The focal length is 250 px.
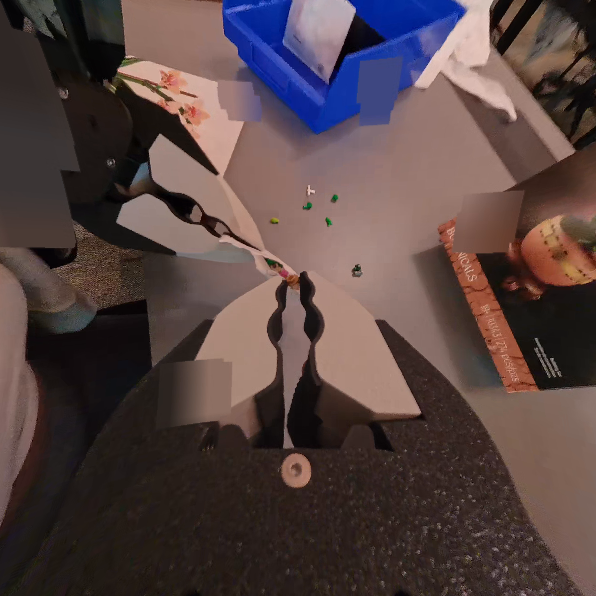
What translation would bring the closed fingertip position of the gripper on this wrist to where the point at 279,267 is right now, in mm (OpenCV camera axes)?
(-11, -10, 23)

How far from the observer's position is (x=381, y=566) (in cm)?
3.8

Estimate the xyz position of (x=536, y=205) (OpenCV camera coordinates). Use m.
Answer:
(0.222, -0.087, 0.233)

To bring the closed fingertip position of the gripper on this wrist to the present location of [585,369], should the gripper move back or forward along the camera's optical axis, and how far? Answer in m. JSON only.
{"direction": "forward", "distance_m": 0.060}

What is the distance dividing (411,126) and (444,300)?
31.1 cm

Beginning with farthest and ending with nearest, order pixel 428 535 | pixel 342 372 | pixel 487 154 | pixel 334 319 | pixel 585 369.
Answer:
1. pixel 487 154
2. pixel 585 369
3. pixel 334 319
4. pixel 342 372
5. pixel 428 535

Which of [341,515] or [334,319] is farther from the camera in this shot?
[334,319]

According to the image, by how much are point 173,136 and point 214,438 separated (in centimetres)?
17.1

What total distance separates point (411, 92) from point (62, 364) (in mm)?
666

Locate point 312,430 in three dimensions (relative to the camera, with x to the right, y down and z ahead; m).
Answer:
(0.013, 0.119, 0.225)

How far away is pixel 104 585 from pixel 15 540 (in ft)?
1.055

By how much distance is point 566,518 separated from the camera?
0.242m

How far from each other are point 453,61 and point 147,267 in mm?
690

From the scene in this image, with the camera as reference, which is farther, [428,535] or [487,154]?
[487,154]

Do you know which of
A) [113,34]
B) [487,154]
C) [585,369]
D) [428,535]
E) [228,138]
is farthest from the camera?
[113,34]

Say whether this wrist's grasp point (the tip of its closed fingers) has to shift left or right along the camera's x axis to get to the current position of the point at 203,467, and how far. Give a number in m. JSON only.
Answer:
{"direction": "left", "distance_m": 0.017}

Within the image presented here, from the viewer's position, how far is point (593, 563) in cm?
23.2

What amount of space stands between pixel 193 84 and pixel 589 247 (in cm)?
49.2

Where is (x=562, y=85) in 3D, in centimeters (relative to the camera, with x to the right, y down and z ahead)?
(206.0, -165.4, 194.4)

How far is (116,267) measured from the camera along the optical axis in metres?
0.954

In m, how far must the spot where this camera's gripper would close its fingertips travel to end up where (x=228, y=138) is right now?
0.295

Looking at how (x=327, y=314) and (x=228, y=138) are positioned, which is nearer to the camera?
(x=327, y=314)

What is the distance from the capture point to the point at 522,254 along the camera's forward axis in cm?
23.8

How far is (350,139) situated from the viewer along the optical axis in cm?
38.0

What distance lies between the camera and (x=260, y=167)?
0.330m

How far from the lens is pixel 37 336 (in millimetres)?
249

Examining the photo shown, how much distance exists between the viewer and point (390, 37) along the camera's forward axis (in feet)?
1.477
